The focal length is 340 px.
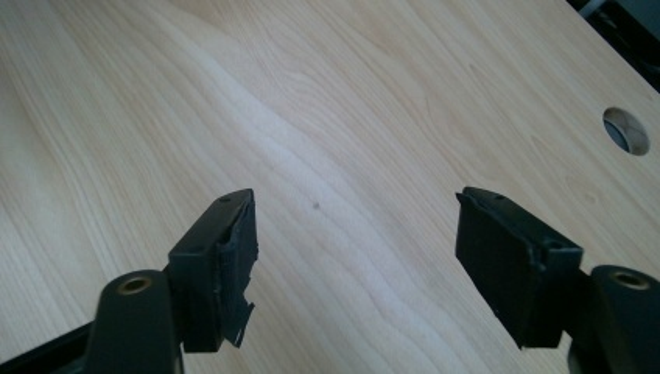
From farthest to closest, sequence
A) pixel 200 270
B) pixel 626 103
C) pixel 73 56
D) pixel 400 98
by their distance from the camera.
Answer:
pixel 626 103 > pixel 400 98 > pixel 73 56 > pixel 200 270

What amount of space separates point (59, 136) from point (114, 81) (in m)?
0.042

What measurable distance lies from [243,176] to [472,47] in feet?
0.747

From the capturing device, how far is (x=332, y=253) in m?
0.187

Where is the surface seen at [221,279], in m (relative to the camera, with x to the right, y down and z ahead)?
(-0.023, 0.020, 0.071)

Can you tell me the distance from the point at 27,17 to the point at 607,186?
411 millimetres

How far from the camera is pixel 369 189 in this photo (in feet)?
0.684

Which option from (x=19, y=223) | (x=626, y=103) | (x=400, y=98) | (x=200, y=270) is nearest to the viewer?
(x=200, y=270)

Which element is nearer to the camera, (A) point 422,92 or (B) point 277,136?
(B) point 277,136

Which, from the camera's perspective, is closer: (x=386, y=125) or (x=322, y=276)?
(x=322, y=276)

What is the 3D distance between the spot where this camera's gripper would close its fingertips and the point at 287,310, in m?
0.085

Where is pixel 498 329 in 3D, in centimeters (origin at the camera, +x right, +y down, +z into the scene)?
(9.8, 8.3, 19.5)

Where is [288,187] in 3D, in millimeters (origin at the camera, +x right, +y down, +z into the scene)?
(-23, 1, 195)

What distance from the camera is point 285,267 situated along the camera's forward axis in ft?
0.583

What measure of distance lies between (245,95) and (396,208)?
0.117 metres

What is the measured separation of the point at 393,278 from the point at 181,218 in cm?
11.8

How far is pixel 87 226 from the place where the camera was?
160mm

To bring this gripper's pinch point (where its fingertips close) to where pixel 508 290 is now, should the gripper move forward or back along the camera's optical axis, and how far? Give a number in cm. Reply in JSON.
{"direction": "back", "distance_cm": 3.7}

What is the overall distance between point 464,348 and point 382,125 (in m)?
0.143

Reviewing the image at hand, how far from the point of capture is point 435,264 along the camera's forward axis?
7.89 inches

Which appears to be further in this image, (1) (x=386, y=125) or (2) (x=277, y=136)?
(1) (x=386, y=125)

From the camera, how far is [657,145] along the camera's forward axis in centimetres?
30.2

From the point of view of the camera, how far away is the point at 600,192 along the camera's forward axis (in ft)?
0.855

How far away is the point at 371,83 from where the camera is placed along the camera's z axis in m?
0.242

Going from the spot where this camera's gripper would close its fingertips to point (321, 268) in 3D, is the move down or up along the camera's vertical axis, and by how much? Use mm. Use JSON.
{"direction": "down", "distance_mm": 38}

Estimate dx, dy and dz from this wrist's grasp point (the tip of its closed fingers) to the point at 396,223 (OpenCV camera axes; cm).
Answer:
(3.1, 1.6, 9.2)

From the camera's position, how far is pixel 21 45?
0.608ft
